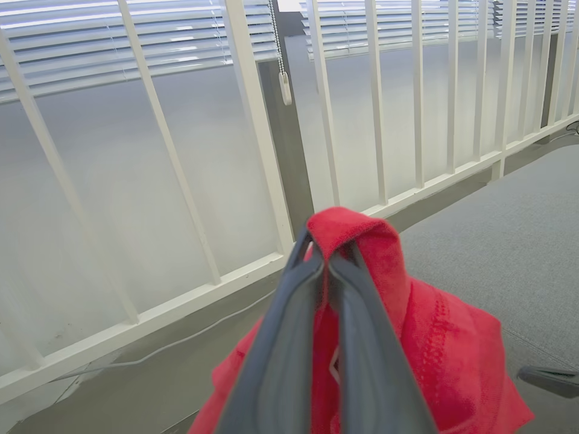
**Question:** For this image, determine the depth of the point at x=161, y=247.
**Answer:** 92.8 cm

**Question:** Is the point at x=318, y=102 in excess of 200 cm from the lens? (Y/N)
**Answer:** N

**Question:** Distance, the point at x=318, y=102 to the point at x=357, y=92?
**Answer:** 18.1 cm

